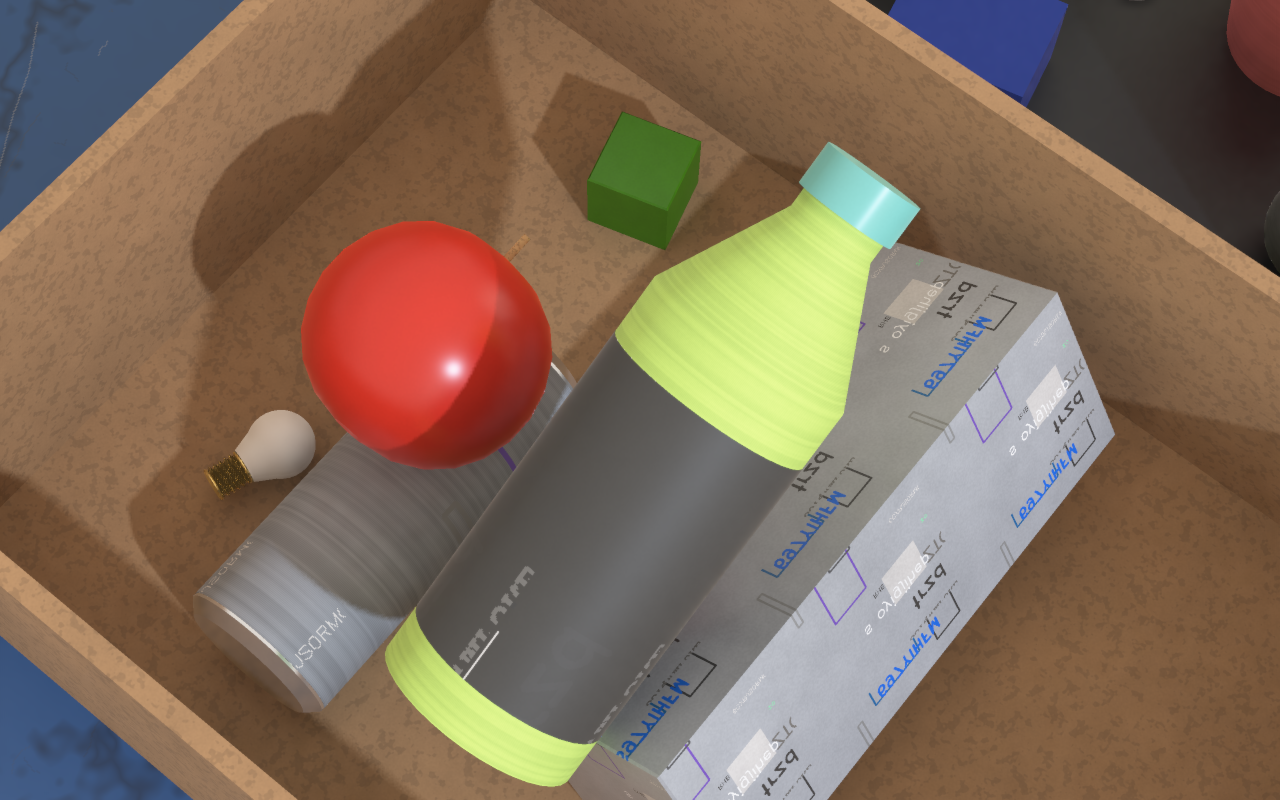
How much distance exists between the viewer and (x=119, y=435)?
769 mm

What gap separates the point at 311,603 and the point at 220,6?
0.850 ft

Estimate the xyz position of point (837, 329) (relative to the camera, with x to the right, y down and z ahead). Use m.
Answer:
(0.051, -0.018, 0.598)

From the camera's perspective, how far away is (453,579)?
2.030 feet

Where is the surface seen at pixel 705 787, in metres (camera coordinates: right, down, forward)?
(0.018, 0.108, 0.643)

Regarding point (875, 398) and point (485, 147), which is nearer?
point (875, 398)

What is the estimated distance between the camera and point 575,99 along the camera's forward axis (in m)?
0.825

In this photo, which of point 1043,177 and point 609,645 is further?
point 1043,177

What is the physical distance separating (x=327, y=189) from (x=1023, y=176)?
0.249m

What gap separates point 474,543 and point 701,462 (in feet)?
0.229

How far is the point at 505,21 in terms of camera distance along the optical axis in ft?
2.747

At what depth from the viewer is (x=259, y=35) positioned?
0.707 m

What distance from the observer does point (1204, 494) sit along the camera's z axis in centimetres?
76.6

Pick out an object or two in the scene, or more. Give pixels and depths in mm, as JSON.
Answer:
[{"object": "can", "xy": [349, 560], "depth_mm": 698}, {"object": "bulb", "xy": [266, 453], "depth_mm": 746}]

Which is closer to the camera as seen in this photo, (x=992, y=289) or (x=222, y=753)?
(x=222, y=753)

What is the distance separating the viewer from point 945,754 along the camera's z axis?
729mm

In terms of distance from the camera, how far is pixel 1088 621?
748 mm

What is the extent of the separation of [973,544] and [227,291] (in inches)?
10.71
